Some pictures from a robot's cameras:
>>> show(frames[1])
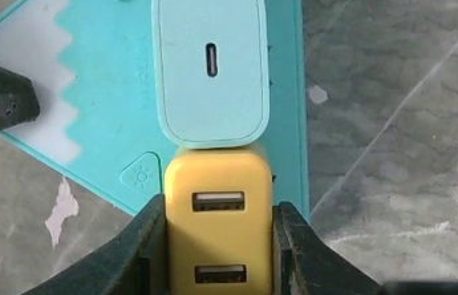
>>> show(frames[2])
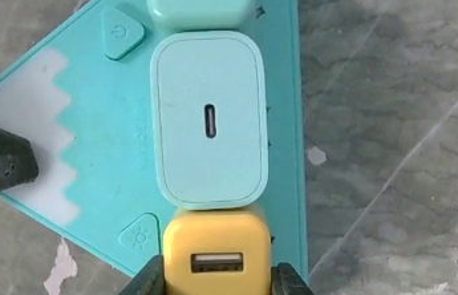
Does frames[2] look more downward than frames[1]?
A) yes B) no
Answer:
B
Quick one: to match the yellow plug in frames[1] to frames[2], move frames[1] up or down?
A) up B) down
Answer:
B
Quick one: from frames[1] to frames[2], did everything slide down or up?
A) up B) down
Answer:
B
